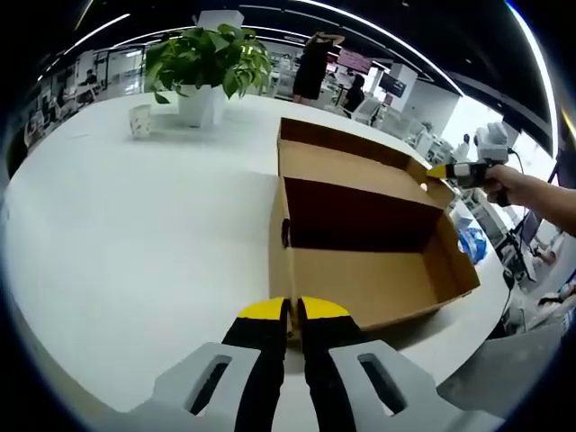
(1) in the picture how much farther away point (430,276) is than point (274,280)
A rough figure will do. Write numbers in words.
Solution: Seven centimetres
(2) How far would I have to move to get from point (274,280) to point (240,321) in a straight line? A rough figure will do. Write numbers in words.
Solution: Nine centimetres
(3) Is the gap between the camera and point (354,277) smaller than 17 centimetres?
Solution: No
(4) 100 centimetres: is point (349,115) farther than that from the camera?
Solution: Yes
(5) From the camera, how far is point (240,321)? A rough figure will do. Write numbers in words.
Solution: Eight centimetres
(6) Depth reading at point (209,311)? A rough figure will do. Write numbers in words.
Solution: Sixteen centimetres
